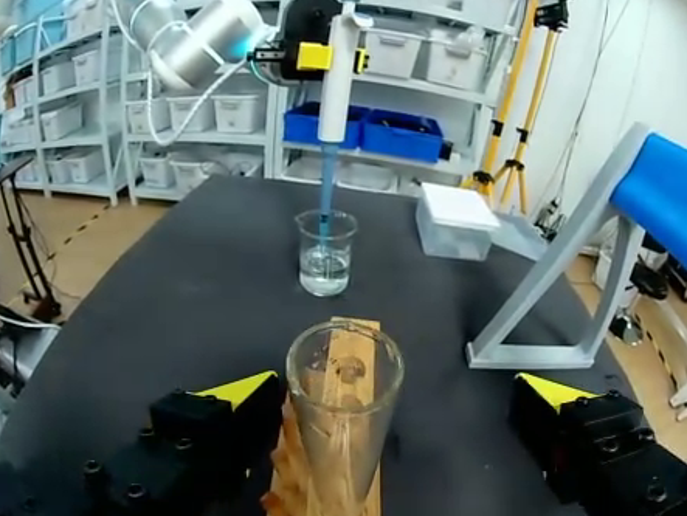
Q1. is the point at (197, 126) closer than 1000 mm to the camera
A) No
B) Yes
A1. A)

Q2. is the point at (444, 192) closer than 1000 mm to the camera
A) Yes
B) No
A2. A)

Q3. is the point at (445, 67) closer than 600 mm to the camera
A) No
B) Yes
A3. A)

Q4. is the point at (438, 473) closer than 100 mm to the camera
A) Yes
B) No
A4. B)

